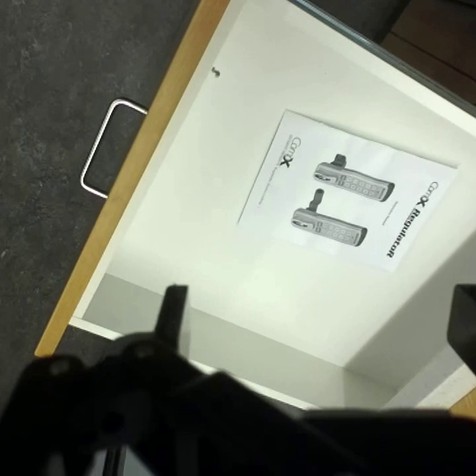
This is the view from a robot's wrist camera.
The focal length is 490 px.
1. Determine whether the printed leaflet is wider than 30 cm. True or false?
false
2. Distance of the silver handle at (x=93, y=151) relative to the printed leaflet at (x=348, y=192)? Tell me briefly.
roughly 88 cm
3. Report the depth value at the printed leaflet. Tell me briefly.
Maybe 52 cm.
